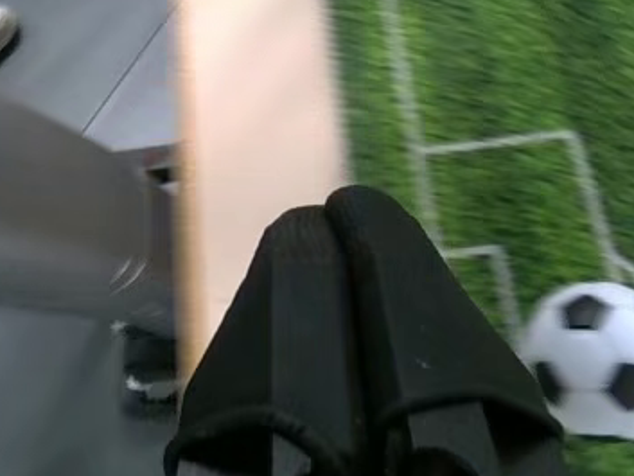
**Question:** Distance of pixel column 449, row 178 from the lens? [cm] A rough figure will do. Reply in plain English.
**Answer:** The distance between the lens and pixel column 449, row 178 is 14 cm.

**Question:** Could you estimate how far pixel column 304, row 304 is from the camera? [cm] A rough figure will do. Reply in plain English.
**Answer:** In camera coordinates, pixel column 304, row 304 has a depth of 7 cm.

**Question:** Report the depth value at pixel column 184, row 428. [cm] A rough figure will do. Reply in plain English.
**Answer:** From the lens, pixel column 184, row 428 is about 6 cm away.

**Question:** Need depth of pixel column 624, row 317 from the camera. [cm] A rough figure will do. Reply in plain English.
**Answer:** Pixel column 624, row 317 is at a depth of 12 cm.

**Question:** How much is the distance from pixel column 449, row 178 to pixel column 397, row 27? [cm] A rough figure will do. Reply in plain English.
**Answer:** A straight line from pixel column 449, row 178 to pixel column 397, row 27 would be 4 cm long.

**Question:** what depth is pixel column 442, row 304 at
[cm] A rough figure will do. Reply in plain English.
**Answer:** From where the picture was taken, pixel column 442, row 304 is about 7 cm away.

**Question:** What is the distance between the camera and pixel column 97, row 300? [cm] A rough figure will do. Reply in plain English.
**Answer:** Judging by eye, pixel column 97, row 300 is 49 cm from the camera.

